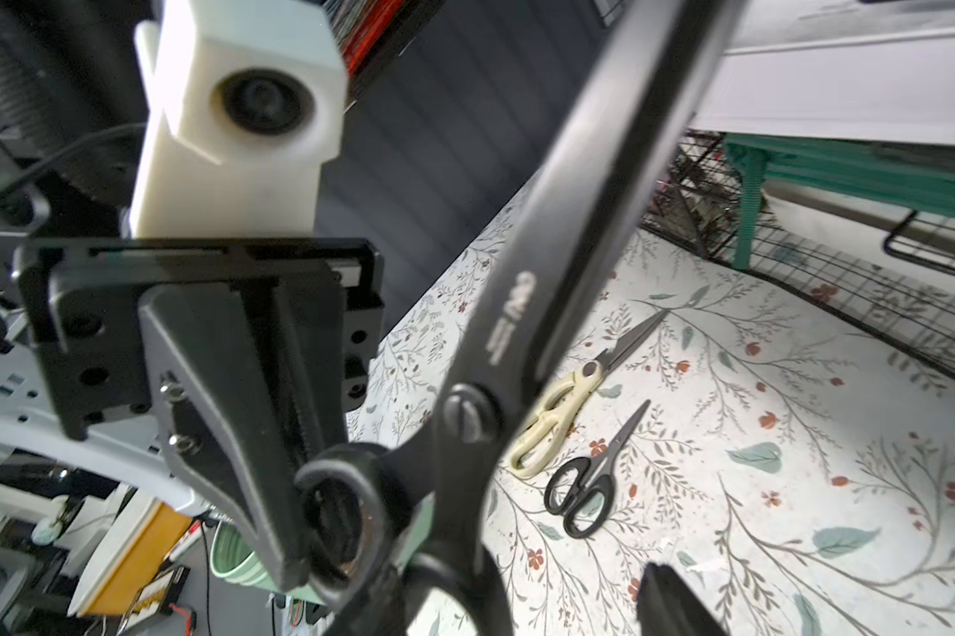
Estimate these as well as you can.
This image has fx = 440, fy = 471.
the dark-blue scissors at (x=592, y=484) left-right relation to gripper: Right
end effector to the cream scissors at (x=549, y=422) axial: 267 mm
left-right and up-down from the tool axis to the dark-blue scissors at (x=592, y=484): 43 mm to the right, then 161 mm down
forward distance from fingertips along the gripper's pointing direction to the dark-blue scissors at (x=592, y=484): 198 mm
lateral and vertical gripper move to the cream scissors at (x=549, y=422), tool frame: 11 mm to the right, then 156 mm down
